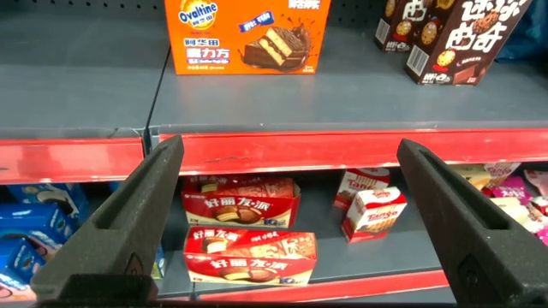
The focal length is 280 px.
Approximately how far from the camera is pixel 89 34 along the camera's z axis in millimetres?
367

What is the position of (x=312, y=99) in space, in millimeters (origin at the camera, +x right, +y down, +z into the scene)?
(44, -57, 298)

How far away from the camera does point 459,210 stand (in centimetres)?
8.3

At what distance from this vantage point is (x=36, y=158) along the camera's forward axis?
9.43 inches

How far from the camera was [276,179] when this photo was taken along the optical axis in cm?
56.2

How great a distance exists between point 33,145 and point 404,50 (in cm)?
45.0

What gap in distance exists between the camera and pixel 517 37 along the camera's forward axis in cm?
39.2

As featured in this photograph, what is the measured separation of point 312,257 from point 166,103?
0.34 m

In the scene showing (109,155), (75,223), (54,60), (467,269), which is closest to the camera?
(467,269)

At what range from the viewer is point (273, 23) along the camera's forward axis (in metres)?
0.29

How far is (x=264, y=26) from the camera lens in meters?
0.29

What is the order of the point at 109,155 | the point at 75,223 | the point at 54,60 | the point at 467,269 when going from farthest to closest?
the point at 75,223
the point at 54,60
the point at 109,155
the point at 467,269

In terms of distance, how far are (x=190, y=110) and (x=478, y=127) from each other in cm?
29.7

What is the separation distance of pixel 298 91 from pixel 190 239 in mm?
315

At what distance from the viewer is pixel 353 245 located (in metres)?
0.57

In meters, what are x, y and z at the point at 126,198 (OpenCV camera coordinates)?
(-0.044, 0.014, 0.086)

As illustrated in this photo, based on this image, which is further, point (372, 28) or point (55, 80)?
point (372, 28)

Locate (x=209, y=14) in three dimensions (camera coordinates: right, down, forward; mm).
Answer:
(-59, -134, 272)

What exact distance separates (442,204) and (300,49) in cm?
25.6

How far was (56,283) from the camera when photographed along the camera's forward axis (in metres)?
0.06

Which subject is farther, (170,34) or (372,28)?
(372,28)

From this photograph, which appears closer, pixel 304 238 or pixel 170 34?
pixel 170 34

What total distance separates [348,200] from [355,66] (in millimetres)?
343
